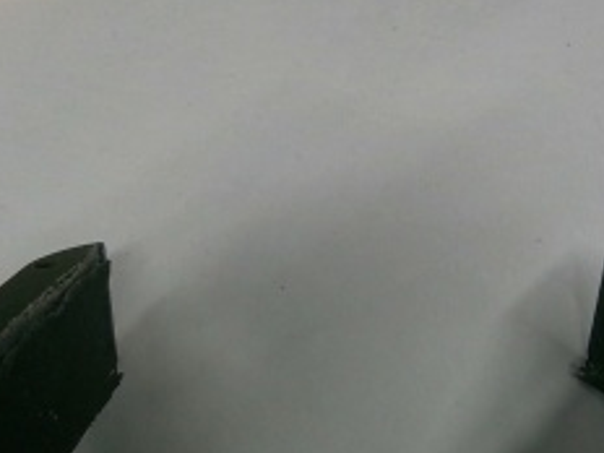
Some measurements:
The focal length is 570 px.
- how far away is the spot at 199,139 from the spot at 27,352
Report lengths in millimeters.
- The distance is about 74 millimeters.
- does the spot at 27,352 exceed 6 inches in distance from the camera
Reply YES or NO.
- NO.
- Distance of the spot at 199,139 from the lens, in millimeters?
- Roughly 130 millimeters from the viewpoint.
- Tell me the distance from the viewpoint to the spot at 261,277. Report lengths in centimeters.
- I'd say 11.5 centimeters.
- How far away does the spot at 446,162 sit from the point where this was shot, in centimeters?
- Estimated at 12.8 centimeters.
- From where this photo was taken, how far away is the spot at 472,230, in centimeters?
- Its depth is about 12.0 centimeters.
